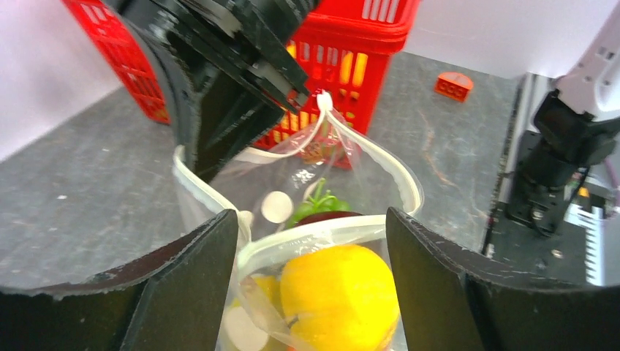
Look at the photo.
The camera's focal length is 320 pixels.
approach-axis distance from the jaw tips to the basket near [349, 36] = 8.0 inches
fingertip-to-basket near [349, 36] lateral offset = Right by 1.4 inches
